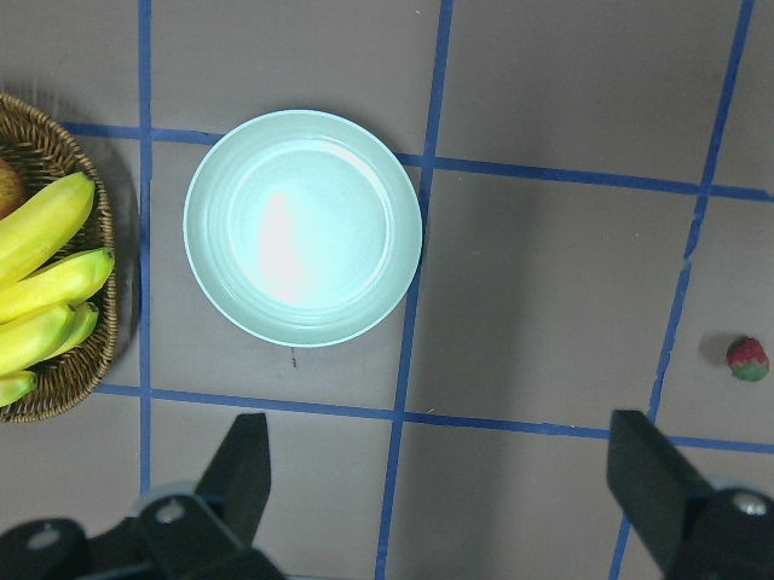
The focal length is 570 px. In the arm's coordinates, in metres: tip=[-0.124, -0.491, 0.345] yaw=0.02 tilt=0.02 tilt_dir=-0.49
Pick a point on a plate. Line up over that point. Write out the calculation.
Plate: pixel (301, 227)
Where the gripper would land: (410, 251)
Error right in the image ≈ -0.092 m
Error up in the image ≈ 0.021 m
Image right, in the arm's axes = (cos(yaw), sin(yaw)) = (cos(0.02), sin(0.02)) = (1.000, 0.020)
Image up, in the arm's axes = (-sin(yaw), cos(yaw)) = (-0.020, 1.000)
Move = error right × image right + error up × image up = -0.092 × (1.000, 0.020) + 0.021 × (-0.020, 1.000) = (-0.092, 0.019) m
Goal = tip + move = (-0.124, -0.491) + (-0.092, 0.019) = (-0.216, -0.472) m
Length of the move = √((-0.092)² + 0.019²) = 0.094 m
Lined up already (within 0.02 m)? 0.094 ≥ 0.02, so no
